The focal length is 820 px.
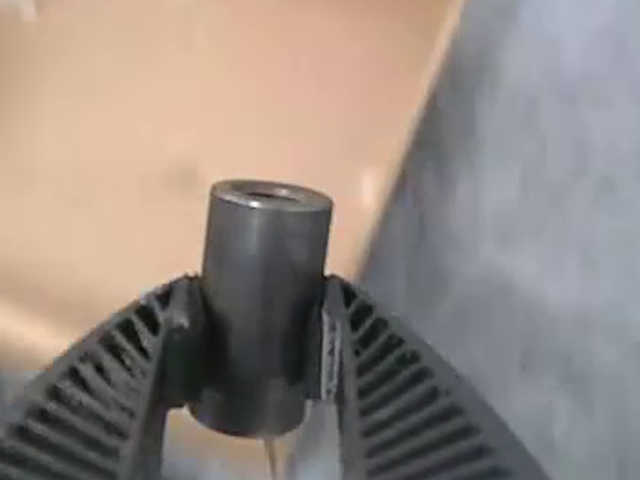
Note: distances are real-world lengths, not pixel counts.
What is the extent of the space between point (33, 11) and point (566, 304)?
0.645 feet

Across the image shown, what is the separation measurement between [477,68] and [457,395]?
0.589 feet

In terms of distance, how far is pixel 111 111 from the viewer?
256 mm

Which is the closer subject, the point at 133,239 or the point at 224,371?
the point at 224,371

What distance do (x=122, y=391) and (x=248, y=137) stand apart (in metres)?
0.156

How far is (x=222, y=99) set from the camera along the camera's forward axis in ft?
0.845

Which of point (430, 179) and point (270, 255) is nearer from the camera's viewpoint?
point (270, 255)

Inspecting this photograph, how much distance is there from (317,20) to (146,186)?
0.271ft

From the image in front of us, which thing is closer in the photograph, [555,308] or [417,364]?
[417,364]

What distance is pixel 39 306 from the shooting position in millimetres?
226

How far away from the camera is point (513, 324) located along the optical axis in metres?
0.225

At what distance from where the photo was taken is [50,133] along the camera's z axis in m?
0.252

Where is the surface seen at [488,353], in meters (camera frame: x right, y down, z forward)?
(0.043, 0.029, 0.221)

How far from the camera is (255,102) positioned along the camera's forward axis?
257 millimetres

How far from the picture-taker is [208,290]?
0.120 m

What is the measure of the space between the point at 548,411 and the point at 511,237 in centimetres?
4.8

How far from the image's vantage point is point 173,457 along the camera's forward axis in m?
0.208

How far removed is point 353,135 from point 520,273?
0.208 ft

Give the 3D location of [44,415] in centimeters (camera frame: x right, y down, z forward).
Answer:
(-3.2, 2.0, 9.7)

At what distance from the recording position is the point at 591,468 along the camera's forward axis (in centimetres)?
20.8

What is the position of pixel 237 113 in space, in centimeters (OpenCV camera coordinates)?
(-2.6, -4.0, 25.5)
